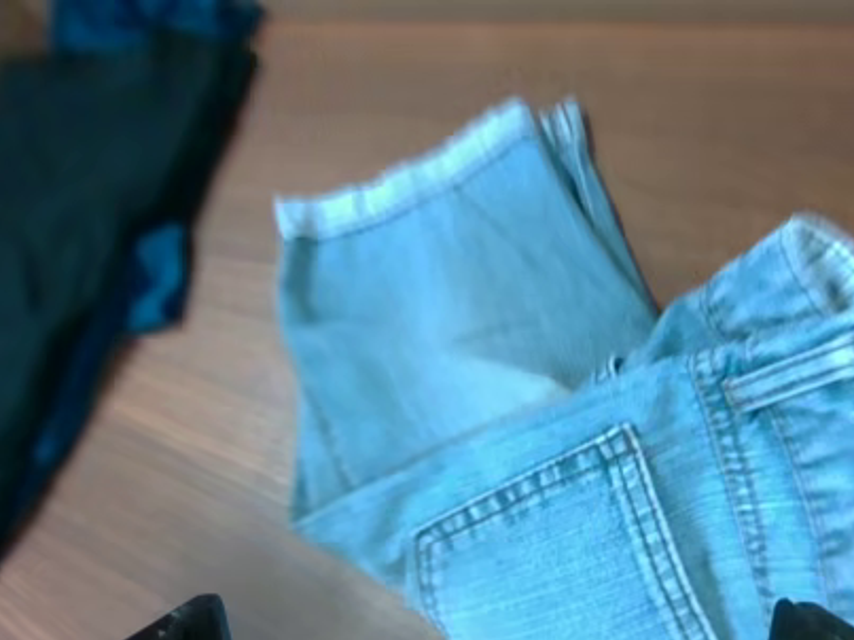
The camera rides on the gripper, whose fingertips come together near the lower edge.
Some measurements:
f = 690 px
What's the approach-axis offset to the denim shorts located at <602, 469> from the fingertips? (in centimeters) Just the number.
15.5
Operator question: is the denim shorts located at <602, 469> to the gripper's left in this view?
No
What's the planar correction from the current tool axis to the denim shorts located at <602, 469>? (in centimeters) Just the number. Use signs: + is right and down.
(3.3, 7.0)
